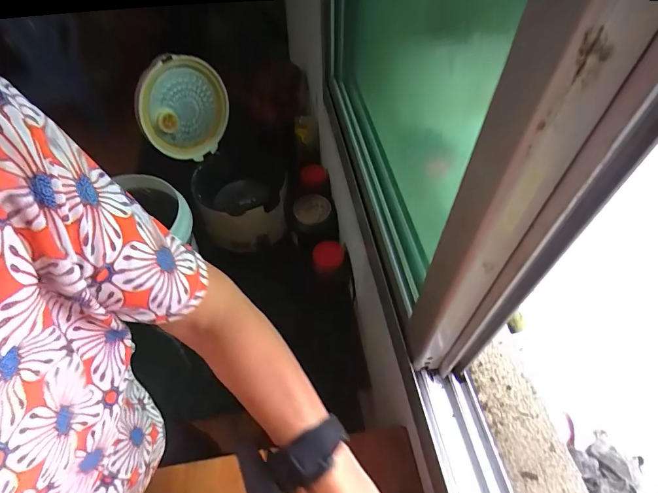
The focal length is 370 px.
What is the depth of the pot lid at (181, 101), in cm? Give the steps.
Opposite edges: (181, 54), (181, 160)
Real size ≈ 24.4 cm
Size in the image = 160 - 54 = 106 px
Depth = focal length · real size / size in the image = 370 · 24.4 / 106 = 85.2 cm
